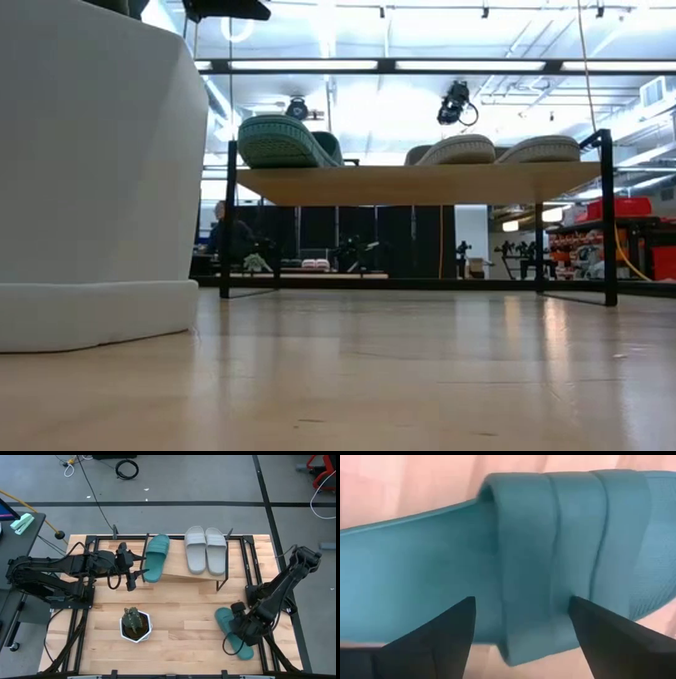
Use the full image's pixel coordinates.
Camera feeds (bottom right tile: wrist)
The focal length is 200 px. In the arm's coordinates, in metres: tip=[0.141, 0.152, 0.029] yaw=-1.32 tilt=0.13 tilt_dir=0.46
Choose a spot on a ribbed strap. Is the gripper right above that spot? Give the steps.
Ribbed strap: at (560, 548)
Spot straight below the gripper: (526, 601)
Offset right in the picture ≈ 0.017 m
Offset up in the picture ≈ 0.029 m
Picture right, in the arm's axes = (cos(yaw), sin(yaw)) = (cos(-1.32), sin(-1.32)) = (0.248, -0.969)
Picture up, in the arm's axes = (-sin(yaw), cos(yaw)) = (0.969, 0.248)
Move = offset right × picture right + offset up × picture up = 0.017 × (0.248, -0.969) + 0.029 × (0.969, 0.248) = (0.032, -0.009) m
Target = tip + move = (0.141, 0.152) + (0.032, -0.009) = (0.173, 0.143) m
Distance to move = √(0.032² + (-0.009)²) = 0.033 m
Lined up (within 0.02 m)? 0.033 ≥ 0.02, so no
